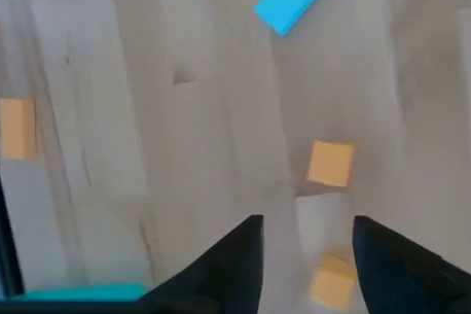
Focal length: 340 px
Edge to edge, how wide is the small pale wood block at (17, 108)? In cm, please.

Roughly 3.5 cm.

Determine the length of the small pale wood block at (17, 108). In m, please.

Estimated 0.061 m.

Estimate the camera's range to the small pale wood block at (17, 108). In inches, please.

Roughly 13.2 in.

